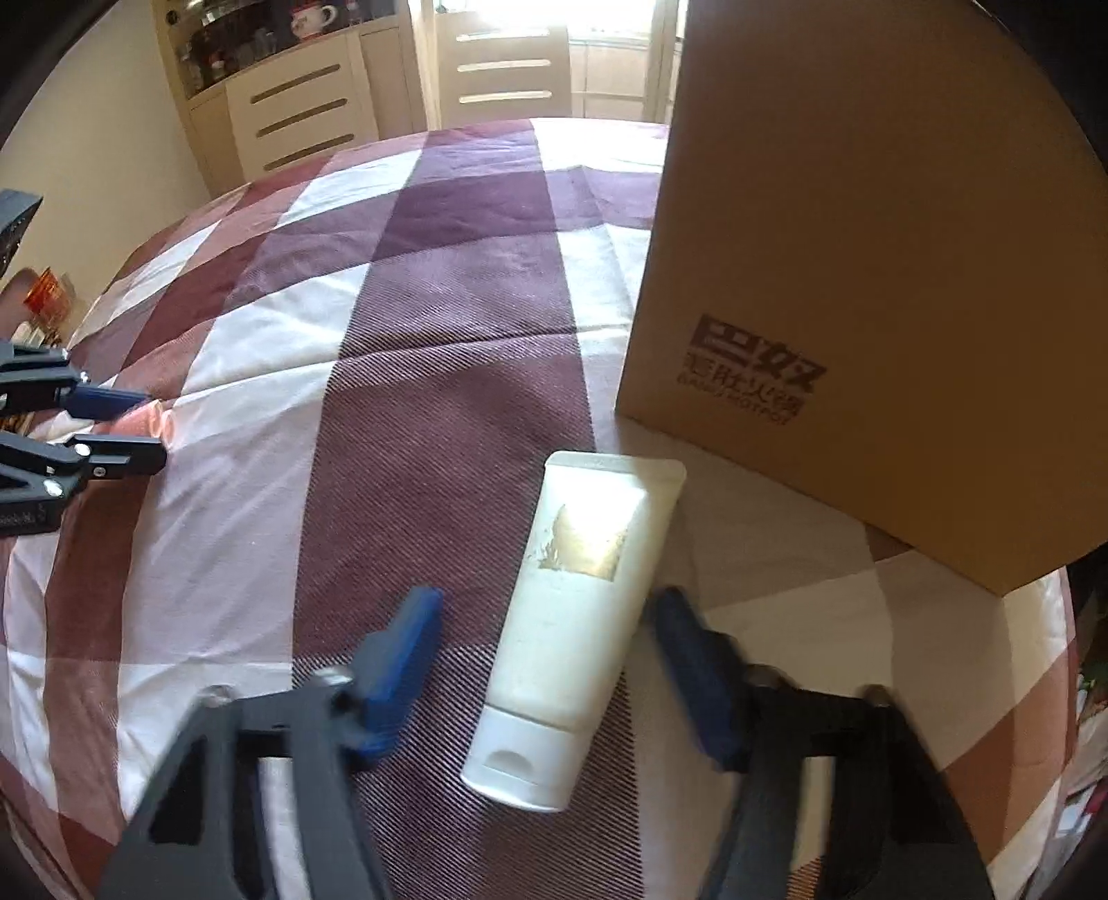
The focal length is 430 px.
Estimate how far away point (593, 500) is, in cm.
12.8
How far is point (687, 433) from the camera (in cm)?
15.7
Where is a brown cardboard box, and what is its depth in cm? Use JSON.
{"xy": [871, 313], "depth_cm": 7.8}
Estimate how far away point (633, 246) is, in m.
0.229
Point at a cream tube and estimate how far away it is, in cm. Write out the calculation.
Position in the image: (602, 517)
Opposite edges: (510, 606), (628, 644)
Apparent size = √((628 − 510)² + (644 − 606)²) = 124 px
Real size ≈ 3.6 cm
Depth = focal length × real size / apparent size = 430 × 3.6 / 124 = 12.5 cm
